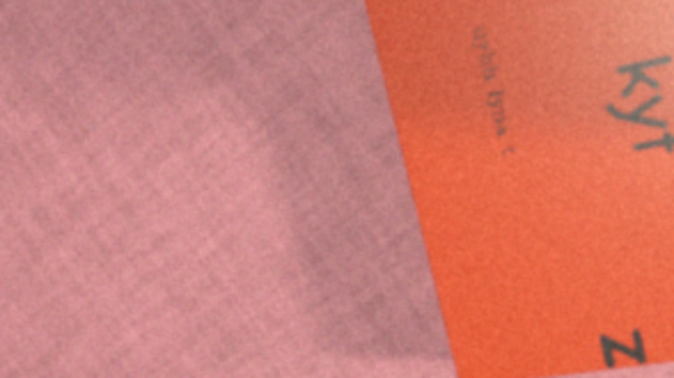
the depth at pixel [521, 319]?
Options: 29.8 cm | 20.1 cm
29.8 cm
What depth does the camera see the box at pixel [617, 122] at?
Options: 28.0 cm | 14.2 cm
28.0 cm
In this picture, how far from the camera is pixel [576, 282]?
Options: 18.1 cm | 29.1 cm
29.1 cm
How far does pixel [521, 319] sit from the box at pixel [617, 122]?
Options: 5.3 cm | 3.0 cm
5.3 cm
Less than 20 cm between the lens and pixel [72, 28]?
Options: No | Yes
No
